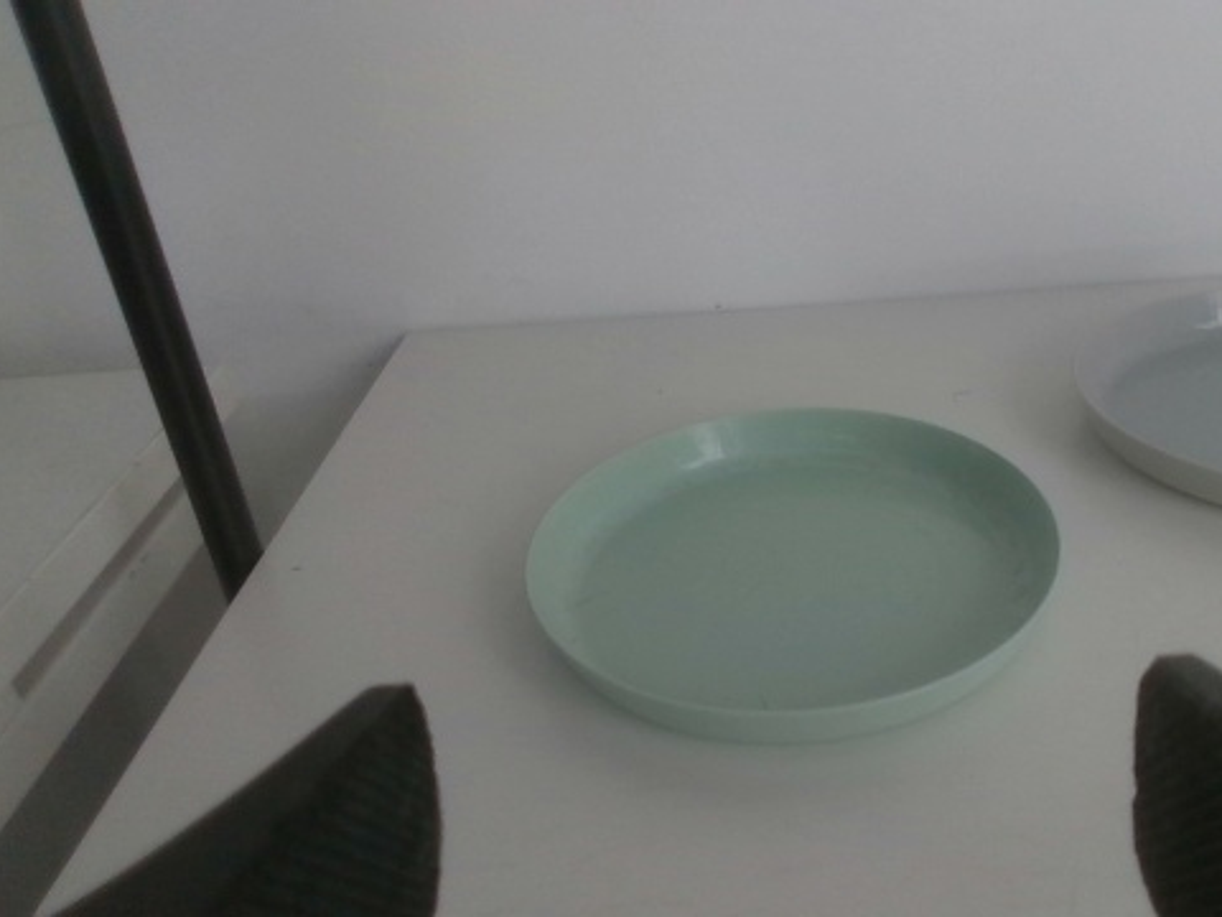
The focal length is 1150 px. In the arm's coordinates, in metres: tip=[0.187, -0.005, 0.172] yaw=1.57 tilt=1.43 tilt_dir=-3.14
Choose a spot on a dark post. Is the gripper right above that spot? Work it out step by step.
Dark post: at (141, 291)
Spot straight below the gripper: below the picture
Gap right in the picture ~ -0.233 m
Gap up in the picture ~ 0.317 m
Picture right, in the arm's axes = (cos(yaw), sin(yaw)) = (cos(1.57), sin(1.57)) = (0.001, 1.000)
Picture up, in the arm's axes = (-sin(yaw), cos(yaw)) = (-1.000, 0.001)
Move = gap right * picture right + gap up * picture up = -0.233 * (0.001, 1.000) + 0.317 * (-1.000, 0.001) = (-0.317, -0.233) m
Goal = tip + move = (0.187, -0.005) + (-0.317, -0.233) = (-0.130, -0.238) m
Distance to move = sqrt((-0.317)**2 + (-0.233)**2) = 0.393 m
Lined up (within 0.02 m)? 0.393 >= 0.02, so no
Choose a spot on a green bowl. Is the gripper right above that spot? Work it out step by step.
Green bowl: at (798, 566)
Spot straight below the gripper: below the picture
Gap right in the picture ~ 0.007 m
Gap up in the picture ~ 0.272 m
Picture right, in the arm's axes = (cos(yaw), sin(yaw)) = (cos(1.57), sin(1.57)) = (0.001, 1.000)
Picture up, in the arm's axes = (-sin(yaw), cos(yaw)) = (-1.000, 0.001)
Move = gap right * picture right + gap up * picture up = 0.007 * (0.001, 1.000) + 0.272 * (-1.000, 0.001) = (-0.272, 0.007) m
Goal = tip + move = (0.187, -0.005) + (-0.272, 0.007) = (-0.085, 0.002) m
Distance to move = sqrt((-0.272)**2 + 0.007**2) = 0.272 m
Lined up (within 0.02 m)? 0.272 >= 0.02, so no
